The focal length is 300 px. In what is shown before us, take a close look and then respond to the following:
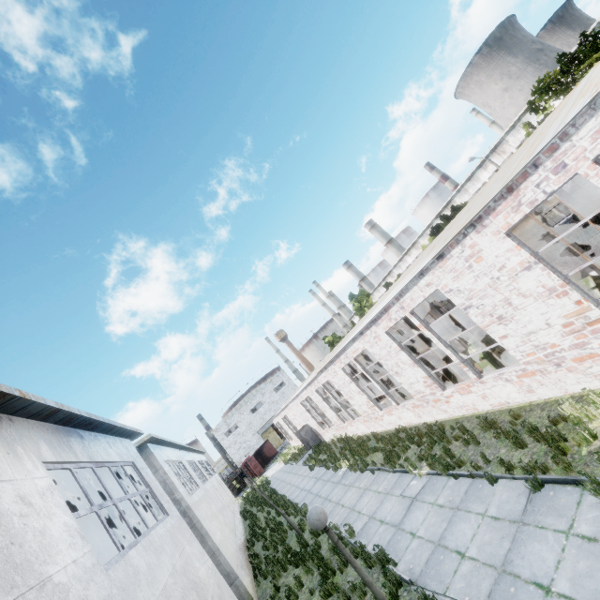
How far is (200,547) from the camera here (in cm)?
1018

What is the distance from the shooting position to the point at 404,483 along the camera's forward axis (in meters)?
10.9

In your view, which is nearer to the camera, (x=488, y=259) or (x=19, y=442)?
(x=19, y=442)

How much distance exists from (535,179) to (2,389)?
400 inches

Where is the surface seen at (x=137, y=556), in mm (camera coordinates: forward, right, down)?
(5910, -3204, 5051)

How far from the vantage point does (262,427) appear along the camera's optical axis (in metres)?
60.3

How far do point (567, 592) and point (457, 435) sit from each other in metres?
5.37

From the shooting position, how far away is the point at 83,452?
6.96m

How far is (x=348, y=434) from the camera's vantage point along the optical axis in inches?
893

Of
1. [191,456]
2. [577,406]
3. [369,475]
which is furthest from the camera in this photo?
[191,456]

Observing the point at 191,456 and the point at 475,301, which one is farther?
the point at 191,456

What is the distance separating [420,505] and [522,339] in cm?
575

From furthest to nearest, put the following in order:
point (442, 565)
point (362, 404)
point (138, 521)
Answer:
1. point (362, 404)
2. point (138, 521)
3. point (442, 565)

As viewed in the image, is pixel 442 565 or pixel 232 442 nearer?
pixel 442 565

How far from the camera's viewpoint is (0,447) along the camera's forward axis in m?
4.45

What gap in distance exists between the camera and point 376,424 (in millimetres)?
18016

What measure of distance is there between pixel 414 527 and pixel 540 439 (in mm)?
4225

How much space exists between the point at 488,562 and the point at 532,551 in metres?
0.91

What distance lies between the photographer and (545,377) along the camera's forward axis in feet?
27.1

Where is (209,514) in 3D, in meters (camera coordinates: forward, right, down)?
(15.75, -4.75, 11.25)

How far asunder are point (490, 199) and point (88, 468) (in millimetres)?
10937

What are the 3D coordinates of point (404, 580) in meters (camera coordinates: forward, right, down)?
(7.09, 2.47, 6.64)

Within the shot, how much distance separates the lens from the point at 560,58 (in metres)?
15.7
